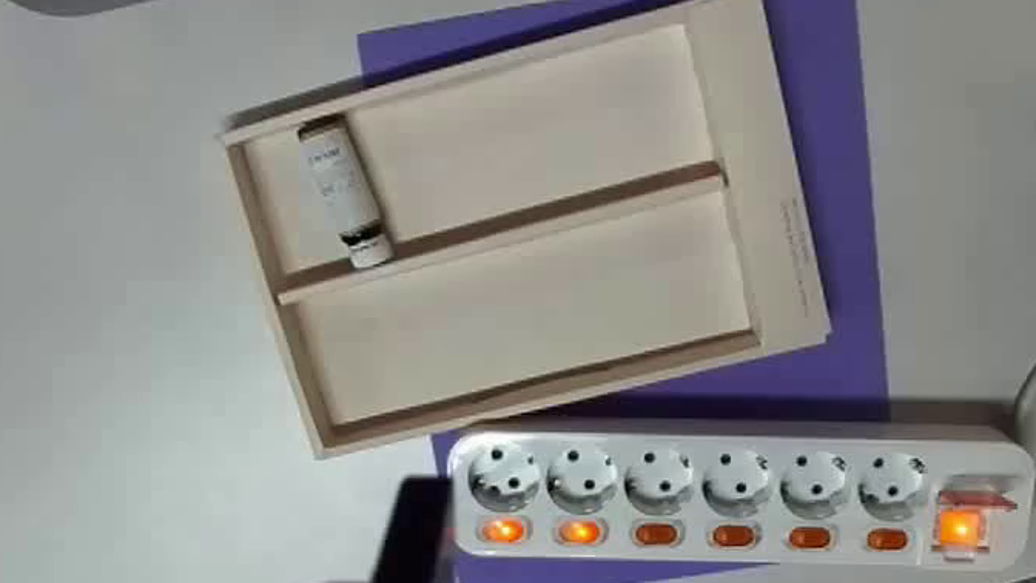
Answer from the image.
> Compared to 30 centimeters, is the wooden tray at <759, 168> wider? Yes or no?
no
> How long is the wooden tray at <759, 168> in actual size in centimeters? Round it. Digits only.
29
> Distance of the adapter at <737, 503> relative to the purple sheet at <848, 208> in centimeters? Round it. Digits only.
17
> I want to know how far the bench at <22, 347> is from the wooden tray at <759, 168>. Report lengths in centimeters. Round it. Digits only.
41
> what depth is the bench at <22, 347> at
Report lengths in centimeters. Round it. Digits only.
62
